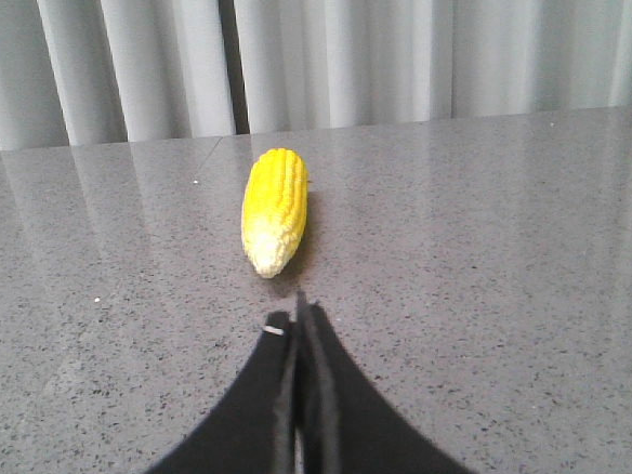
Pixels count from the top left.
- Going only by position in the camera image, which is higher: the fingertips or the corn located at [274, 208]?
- the corn located at [274, 208]
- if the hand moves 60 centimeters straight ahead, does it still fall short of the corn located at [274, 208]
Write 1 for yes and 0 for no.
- 0
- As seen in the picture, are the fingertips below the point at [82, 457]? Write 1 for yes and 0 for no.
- 0
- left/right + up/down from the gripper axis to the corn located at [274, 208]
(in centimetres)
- 1.5 centimeters to the left, 5.7 centimeters down
